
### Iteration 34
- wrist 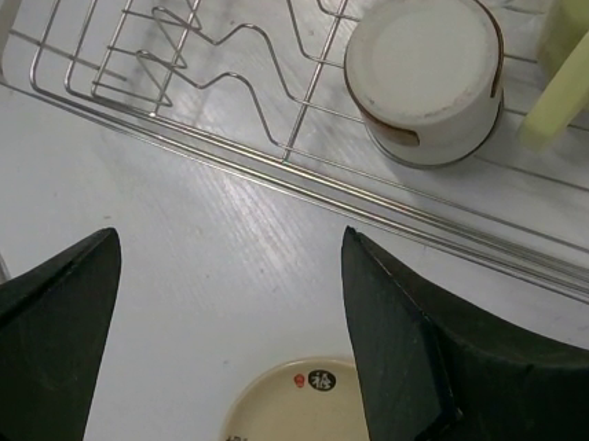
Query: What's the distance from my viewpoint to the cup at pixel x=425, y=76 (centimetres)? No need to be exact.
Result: about 23 centimeters

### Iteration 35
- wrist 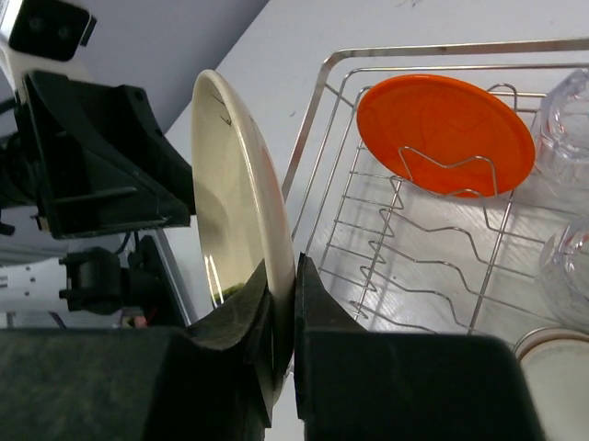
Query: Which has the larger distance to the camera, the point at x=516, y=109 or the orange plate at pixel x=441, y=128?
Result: the point at x=516, y=109
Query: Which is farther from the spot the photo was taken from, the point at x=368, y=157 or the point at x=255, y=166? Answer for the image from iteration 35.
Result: the point at x=368, y=157

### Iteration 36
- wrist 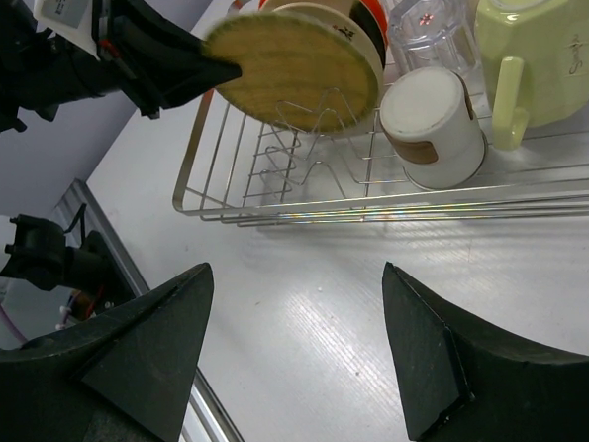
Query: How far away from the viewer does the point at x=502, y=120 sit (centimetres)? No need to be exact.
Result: about 28 centimeters
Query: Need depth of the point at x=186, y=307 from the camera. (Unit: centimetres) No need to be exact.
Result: about 12 centimeters
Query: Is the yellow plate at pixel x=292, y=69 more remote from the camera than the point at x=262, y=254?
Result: no
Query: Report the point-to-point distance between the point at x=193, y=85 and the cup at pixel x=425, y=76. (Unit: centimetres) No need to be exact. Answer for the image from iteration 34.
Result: about 20 centimeters
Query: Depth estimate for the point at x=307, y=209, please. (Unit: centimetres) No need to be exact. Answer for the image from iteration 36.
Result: about 35 centimeters
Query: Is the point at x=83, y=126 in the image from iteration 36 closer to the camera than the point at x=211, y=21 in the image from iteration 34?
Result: no
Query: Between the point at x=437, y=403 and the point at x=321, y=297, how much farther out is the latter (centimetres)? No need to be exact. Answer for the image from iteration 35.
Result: about 7 centimeters
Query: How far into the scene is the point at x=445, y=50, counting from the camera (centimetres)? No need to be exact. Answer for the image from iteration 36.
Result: about 31 centimeters
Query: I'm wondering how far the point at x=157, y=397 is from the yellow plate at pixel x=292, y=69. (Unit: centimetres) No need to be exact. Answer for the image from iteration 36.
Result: about 35 centimeters
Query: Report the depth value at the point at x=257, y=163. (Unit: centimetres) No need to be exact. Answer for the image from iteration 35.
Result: about 12 centimeters
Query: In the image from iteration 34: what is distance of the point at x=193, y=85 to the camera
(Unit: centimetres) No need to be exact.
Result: about 38 centimeters
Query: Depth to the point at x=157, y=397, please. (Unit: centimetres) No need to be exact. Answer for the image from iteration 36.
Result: about 10 centimeters
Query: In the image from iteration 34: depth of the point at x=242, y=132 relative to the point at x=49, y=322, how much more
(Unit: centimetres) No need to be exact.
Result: about 29 centimeters
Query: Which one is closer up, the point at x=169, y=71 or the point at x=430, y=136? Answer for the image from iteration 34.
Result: the point at x=430, y=136
